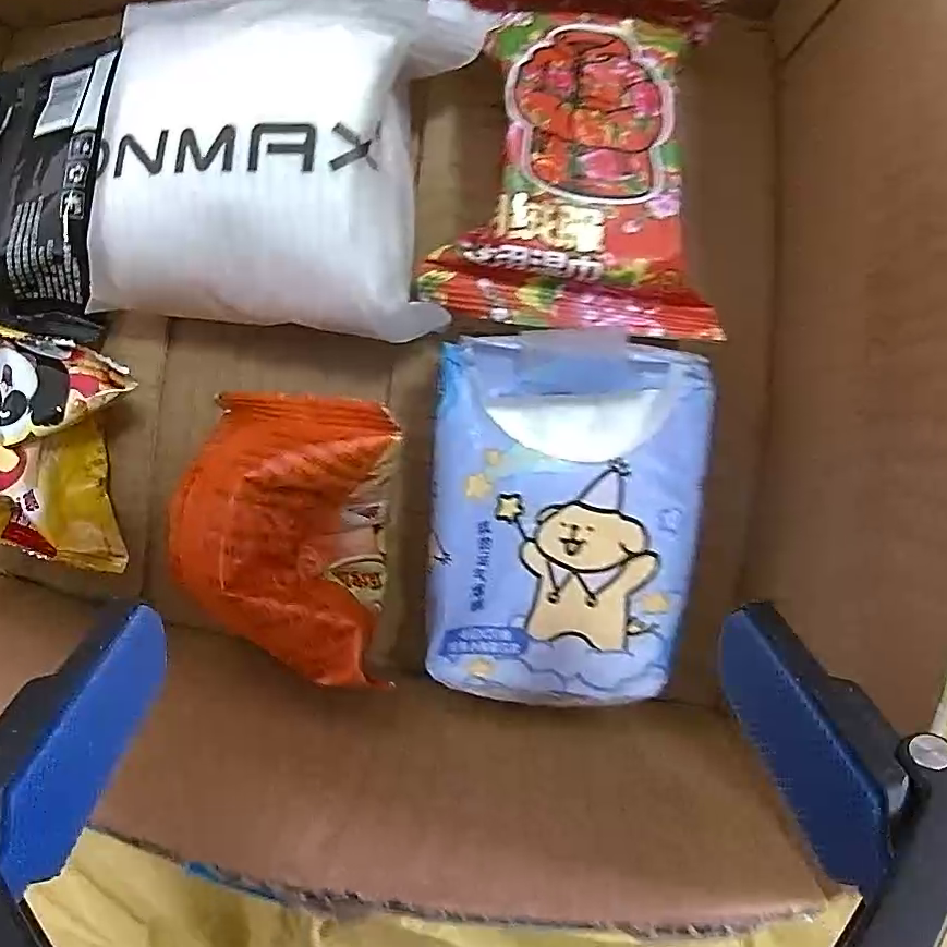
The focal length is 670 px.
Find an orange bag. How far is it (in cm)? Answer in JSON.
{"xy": [282, 534], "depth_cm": 16.4}
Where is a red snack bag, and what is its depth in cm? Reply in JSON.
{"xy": [580, 154], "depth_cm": 16.7}
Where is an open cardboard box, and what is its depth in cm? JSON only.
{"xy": [860, 283], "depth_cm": 14.1}
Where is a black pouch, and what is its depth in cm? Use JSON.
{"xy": [25, 197], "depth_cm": 19.8}
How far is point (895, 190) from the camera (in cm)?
12.3
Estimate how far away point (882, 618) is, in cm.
11.7
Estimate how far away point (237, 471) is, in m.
0.16
